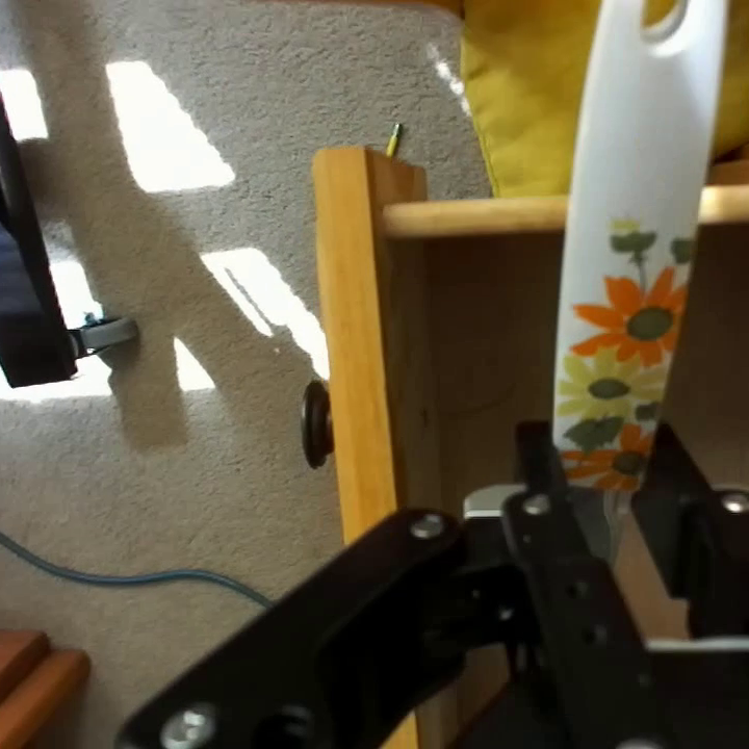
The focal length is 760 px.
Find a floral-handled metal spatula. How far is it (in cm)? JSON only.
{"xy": [652, 74], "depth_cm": 11.1}
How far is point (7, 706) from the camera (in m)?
0.90
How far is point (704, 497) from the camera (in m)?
0.13
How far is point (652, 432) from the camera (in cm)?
15.3
